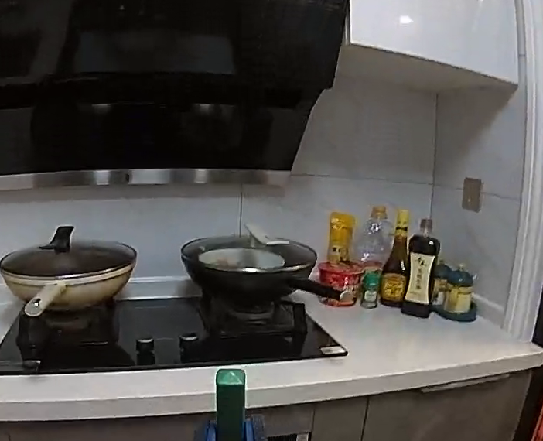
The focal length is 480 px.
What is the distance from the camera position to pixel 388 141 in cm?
149.7

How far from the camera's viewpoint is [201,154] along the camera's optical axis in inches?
48.75

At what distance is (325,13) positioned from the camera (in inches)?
37.55

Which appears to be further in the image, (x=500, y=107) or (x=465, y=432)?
(x=500, y=107)

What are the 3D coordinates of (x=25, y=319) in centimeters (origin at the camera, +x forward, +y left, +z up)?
(91.9, 53.2, -20.0)

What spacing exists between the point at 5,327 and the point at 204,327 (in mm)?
499

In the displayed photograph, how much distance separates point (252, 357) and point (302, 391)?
0.141m

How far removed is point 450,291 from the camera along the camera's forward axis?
1.265m

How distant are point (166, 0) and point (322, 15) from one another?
323 millimetres

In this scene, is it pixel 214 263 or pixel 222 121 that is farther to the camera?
pixel 222 121

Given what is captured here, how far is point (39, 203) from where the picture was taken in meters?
1.205

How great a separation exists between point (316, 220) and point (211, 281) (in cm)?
50.8

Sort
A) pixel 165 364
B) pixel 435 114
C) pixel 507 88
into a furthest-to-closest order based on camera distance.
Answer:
1. pixel 435 114
2. pixel 507 88
3. pixel 165 364

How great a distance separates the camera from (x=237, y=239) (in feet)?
3.819

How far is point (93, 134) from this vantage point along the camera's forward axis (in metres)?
1.118

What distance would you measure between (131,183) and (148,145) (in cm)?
12.4

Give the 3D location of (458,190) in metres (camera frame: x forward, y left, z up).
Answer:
(1.425, -0.587, 0.110)

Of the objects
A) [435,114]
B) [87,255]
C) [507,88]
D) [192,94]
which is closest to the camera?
[87,255]

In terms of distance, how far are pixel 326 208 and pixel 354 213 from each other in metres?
0.098

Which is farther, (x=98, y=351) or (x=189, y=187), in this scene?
(x=189, y=187)

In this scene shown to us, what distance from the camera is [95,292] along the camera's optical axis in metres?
0.941

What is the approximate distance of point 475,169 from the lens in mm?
1342

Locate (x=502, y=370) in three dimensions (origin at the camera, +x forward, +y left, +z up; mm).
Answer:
(1001, -559, -331)
